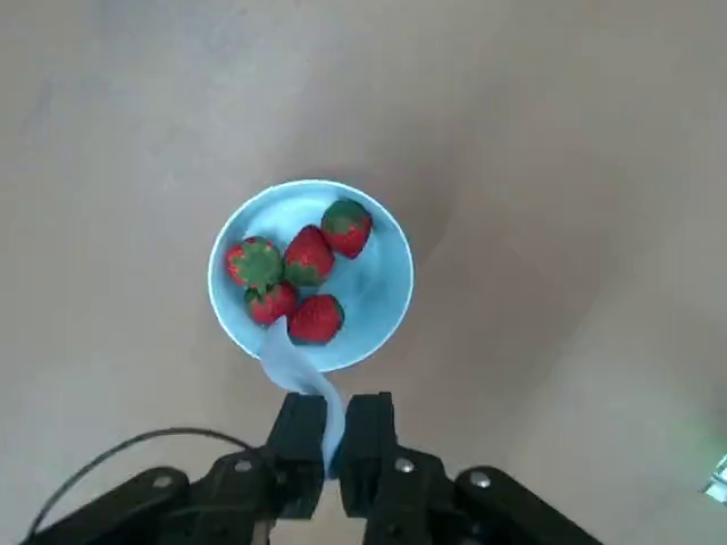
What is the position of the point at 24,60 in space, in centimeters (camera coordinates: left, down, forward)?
(19.2, -12.2, 24.5)

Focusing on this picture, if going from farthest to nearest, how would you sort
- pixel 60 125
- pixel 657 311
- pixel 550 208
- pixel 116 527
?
pixel 657 311
pixel 550 208
pixel 60 125
pixel 116 527

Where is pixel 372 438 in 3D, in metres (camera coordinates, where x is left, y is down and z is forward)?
(-0.001, 0.044, 0.118)

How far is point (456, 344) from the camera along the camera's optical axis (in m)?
0.338

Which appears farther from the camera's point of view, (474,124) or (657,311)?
(657,311)

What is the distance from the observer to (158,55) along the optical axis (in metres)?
0.254

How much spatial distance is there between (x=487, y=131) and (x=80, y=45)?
25.1 centimetres

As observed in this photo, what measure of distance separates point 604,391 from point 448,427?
0.140m

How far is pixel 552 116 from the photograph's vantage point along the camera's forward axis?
30.0 centimetres

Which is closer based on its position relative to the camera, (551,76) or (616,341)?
(551,76)

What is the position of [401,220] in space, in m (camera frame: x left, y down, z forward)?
(-0.024, -0.039, 0.304)

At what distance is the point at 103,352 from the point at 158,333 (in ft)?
0.129

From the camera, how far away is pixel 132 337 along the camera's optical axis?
29.9cm

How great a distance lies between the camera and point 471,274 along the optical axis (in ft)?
1.061

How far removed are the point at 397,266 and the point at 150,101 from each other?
0.178 meters

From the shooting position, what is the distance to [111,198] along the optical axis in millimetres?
272

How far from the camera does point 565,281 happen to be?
0.337 metres

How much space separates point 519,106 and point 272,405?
276 millimetres

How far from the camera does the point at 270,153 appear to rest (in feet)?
0.915

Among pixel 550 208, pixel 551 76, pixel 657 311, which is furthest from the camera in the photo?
pixel 657 311

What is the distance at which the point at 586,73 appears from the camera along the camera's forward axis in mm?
295

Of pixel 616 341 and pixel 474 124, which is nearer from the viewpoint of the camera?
pixel 474 124

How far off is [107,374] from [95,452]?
65 millimetres
